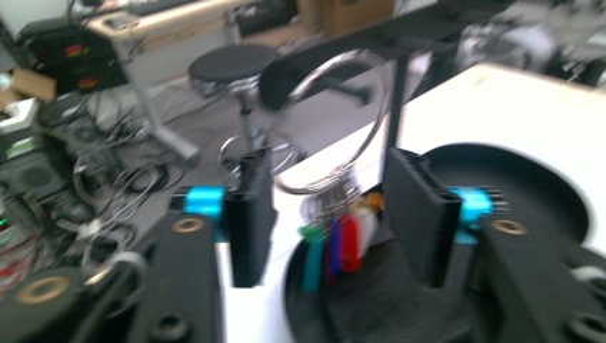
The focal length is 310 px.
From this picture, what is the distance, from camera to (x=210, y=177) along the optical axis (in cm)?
140.3

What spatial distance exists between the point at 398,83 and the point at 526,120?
0.31 m

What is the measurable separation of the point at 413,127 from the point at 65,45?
2.45m

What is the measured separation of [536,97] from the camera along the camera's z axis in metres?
0.46

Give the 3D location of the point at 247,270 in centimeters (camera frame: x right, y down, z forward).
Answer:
(-1.6, 2.9, 9.0)

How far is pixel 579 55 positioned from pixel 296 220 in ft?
6.33

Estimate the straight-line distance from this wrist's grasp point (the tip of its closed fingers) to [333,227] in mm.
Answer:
123

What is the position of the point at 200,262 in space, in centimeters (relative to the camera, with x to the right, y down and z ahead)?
(-2.0, 1.8, 6.1)

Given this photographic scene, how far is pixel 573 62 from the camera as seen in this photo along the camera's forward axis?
1484 mm

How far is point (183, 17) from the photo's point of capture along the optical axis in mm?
1108

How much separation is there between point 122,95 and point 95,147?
39.92 inches

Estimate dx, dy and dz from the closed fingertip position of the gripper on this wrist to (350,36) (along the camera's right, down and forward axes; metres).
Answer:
(0.016, -0.081, 0.054)

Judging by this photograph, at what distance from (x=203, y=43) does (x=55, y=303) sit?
1761 mm

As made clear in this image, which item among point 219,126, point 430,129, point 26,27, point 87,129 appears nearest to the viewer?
point 430,129

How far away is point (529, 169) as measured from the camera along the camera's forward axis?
1.046 ft

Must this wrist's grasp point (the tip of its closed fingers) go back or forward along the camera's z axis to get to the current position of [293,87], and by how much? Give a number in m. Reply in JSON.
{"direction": "forward", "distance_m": 0.041}

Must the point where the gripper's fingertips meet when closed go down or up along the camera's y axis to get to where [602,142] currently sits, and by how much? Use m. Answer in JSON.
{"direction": "up", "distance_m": 0.043}

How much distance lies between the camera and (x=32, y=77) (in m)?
1.91

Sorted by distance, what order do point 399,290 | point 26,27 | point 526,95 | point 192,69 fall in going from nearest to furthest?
point 399,290
point 526,95
point 192,69
point 26,27

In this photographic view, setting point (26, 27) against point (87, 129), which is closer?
point (87, 129)

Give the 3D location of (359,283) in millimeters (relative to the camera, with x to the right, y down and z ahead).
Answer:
(43, 86, 238)

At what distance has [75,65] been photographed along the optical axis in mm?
2096

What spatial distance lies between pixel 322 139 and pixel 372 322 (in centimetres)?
139.0

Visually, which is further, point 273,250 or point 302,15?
point 302,15

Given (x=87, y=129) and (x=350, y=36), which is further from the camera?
(x=87, y=129)

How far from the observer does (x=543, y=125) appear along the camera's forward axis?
0.41m

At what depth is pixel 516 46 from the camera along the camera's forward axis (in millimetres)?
1557
